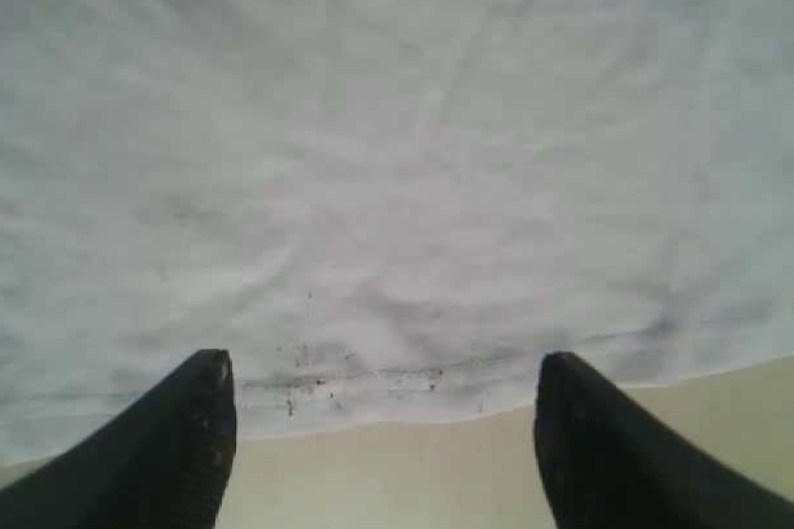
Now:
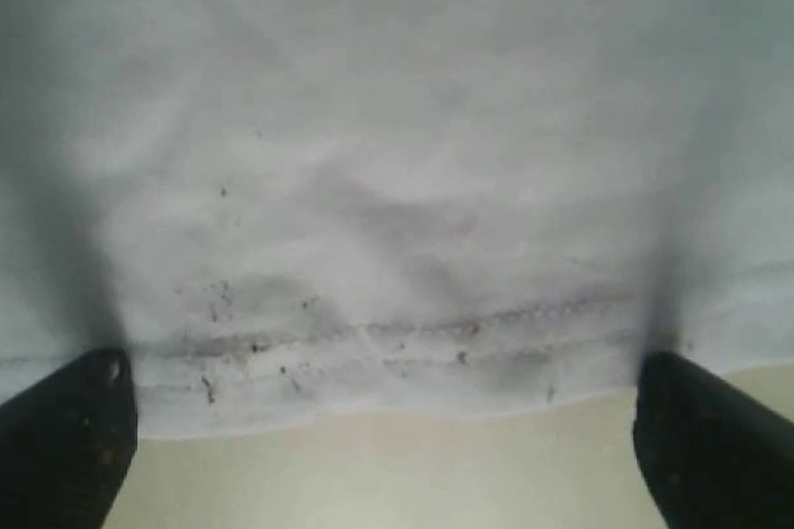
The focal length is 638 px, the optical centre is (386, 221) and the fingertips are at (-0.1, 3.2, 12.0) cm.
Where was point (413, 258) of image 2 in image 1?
[407, 332]
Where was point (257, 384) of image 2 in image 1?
[317, 403]
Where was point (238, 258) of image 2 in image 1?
[313, 331]
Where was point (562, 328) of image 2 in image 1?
[486, 372]
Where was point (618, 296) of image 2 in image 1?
[517, 353]
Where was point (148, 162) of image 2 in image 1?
[270, 280]
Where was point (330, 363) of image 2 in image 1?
[358, 391]
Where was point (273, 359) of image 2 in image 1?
[327, 389]
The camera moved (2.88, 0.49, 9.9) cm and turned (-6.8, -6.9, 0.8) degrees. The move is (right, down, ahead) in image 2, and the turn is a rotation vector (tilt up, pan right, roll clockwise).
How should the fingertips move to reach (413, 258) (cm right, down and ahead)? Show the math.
Match in image 1: (407, 332)
Lens distortion: small
Corrected for the turn = (407, 332) rotated by (6.8, 6.9, -0.8) degrees = (485, 255)
Disparity in x = 485 - 413 = 72 px
Pixels from centre = 485 - 386 = 99 px
Depth = (focal length * move right - pixels from centre * move ahead) / disparity = (638 * 2.88 - 99 * 9.9) / 72 = (1837.44 - 980.1) / 72 = 857.34 / 72 = 11.9 cm
Right of the camera = (x - centre x) * depth / focal length = (413 - 386) * 11.9 / 638 = 0.5 cm
Down from the camera = (y - centre y) * depth / focal length = (258 - 221) * 11.9 / 638 = 0.7 cm
From the fingertips = (right, down, depth) - fingertips = (0.5, 0.7, 11.9) - (-0.1, 3.2, 12.0) = (0.6, -2.5, -0.1) cm
Is that point where the fingertips would close? no
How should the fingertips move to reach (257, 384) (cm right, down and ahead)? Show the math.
Match in image 1: (317, 403)
Lens distortion: small
Corrected for the turn = (317, 403) rotated by (6.8, 6.9, -0.8) degrees = (397, 323)
Disparity in x = 397 - 257 = 140 px
Pixels from centre = 397 - 386 = 11 px
Depth = (focal length * move right - pixels from centre * move ahead) / disparity = (638 * 2.88 - 11 * 9.9) / 140 = (1837.44 - 108.9) / 140 = 1728.54 / 140 = 12.3 cm
Right of the camera = (x - centre x) * depth / focal length = (257 - 386) * 12.3 / 638 = -2.5 cm
Down from the camera = (y - centre y) * depth / focal length = (384 - 221) * 12.3 / 638 = 3.1 cm
From the fingertips = (right, down, depth) - fingertips = (-2.5, 3.1, 12.3) - (-0.1, 3.2, 12.0) = (-2.4, -0.1, 0.3) cm
Is that point where the fingertips would close? maybe
